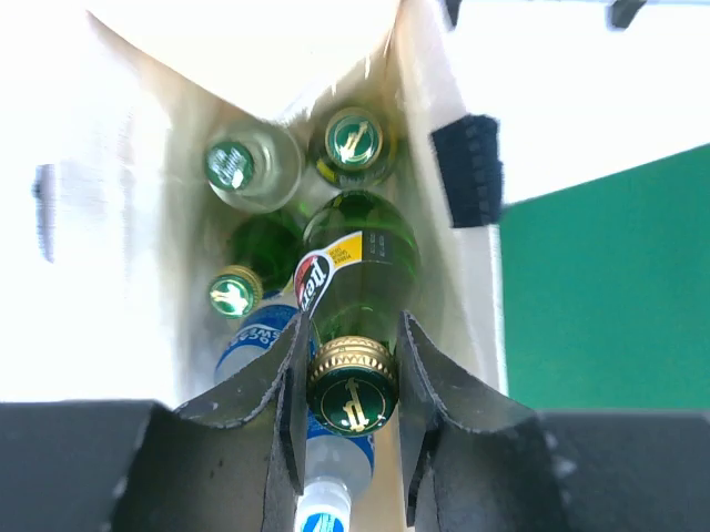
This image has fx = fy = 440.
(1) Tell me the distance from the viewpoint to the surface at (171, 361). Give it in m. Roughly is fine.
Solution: 0.23 metres
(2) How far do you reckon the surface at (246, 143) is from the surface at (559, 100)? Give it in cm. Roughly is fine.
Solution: 29 centimetres
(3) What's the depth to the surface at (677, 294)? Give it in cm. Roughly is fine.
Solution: 39 centimetres
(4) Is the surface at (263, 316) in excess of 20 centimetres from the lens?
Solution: yes
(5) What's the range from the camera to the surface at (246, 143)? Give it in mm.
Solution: 237 millimetres
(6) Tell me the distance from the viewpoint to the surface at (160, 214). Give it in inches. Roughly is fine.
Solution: 8 inches
